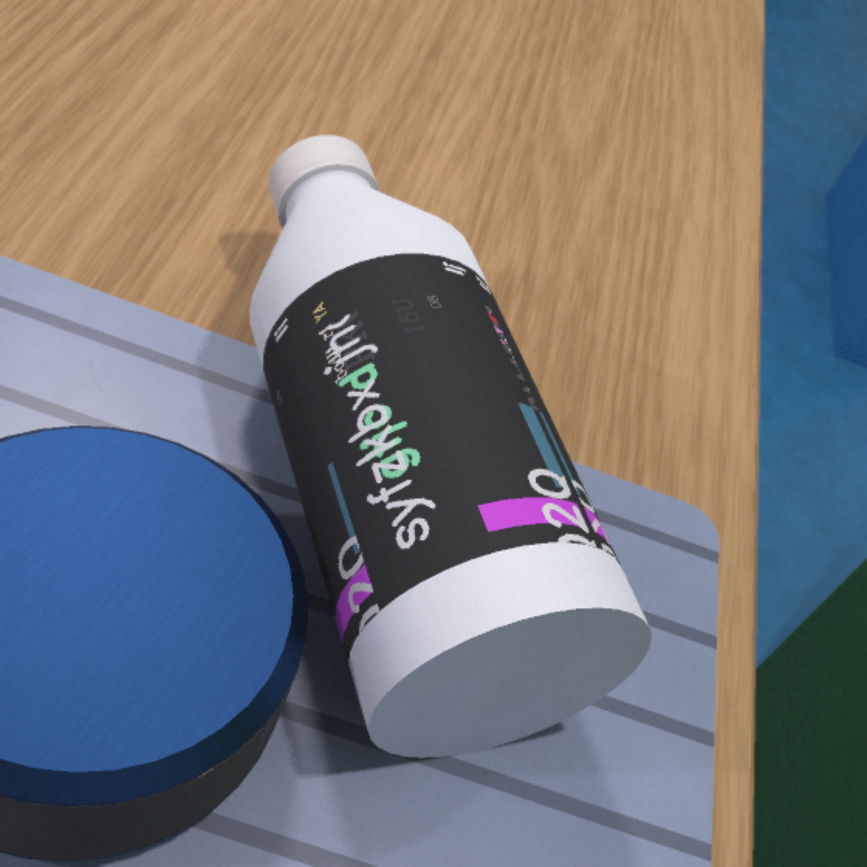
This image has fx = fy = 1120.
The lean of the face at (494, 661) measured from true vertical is 0 deg.
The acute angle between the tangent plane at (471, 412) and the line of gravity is 86 deg.
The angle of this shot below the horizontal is 46 deg.
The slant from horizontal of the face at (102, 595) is 0 deg.
